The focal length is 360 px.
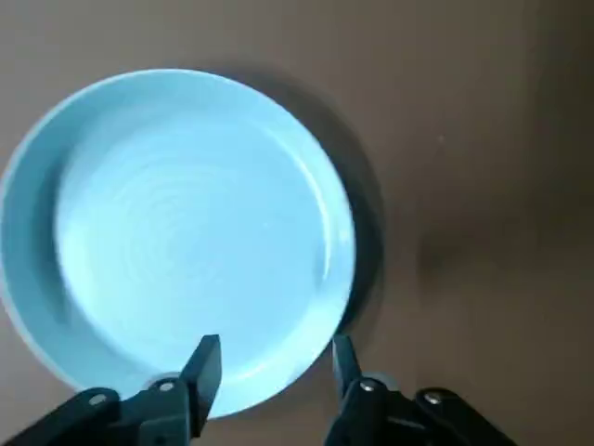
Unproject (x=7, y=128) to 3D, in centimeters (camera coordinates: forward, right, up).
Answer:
(19.4, -15.7, 5.2)

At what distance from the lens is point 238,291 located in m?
0.206

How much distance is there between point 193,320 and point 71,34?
16.8 centimetres

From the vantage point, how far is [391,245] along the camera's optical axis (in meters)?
0.208

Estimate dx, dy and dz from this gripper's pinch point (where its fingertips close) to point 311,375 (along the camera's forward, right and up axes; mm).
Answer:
(61, 16, -37)

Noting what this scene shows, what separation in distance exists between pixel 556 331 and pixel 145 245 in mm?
250

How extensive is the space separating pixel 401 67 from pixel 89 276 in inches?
8.29

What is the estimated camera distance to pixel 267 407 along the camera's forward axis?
218 millimetres

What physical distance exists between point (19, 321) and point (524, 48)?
309mm

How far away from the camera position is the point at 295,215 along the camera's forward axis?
20.2cm

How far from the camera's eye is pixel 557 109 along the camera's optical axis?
20.1 cm

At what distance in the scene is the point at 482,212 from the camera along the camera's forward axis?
8.16 inches

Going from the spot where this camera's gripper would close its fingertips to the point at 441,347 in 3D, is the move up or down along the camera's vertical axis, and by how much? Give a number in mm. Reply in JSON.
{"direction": "down", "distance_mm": 20}

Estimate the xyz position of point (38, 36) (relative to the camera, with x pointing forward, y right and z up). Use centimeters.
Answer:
(18.8, -13.6, 9.9)

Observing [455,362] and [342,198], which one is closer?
[342,198]

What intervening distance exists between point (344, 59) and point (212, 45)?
7.2 centimetres

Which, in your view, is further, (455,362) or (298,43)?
(455,362)

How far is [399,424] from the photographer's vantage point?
0.095m

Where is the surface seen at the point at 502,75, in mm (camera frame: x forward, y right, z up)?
(199, 114, 83)

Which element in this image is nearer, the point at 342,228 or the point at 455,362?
the point at 342,228

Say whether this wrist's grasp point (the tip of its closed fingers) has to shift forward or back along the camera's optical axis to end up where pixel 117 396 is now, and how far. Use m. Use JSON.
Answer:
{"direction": "back", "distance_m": 0.053}

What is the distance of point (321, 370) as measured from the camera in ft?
0.709

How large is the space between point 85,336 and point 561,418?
293mm

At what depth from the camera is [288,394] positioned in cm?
21.8

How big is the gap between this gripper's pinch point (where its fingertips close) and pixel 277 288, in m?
0.054
